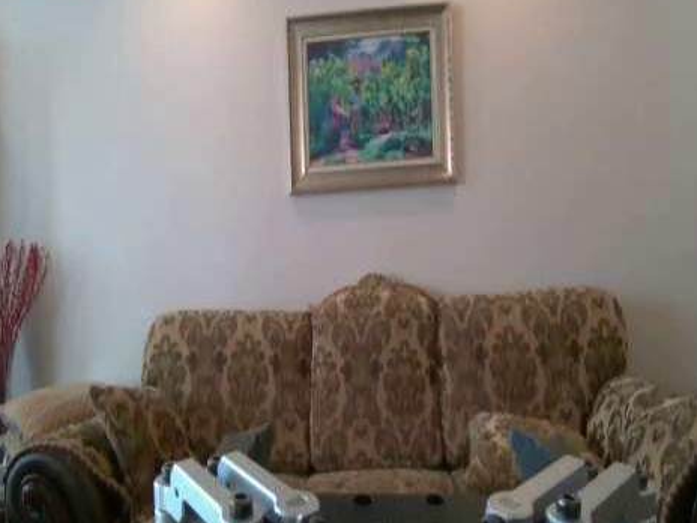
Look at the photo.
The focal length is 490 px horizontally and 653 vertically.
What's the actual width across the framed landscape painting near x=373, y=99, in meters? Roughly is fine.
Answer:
approx. 0.78 meters
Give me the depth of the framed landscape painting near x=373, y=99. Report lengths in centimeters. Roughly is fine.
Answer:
approx. 233 centimeters
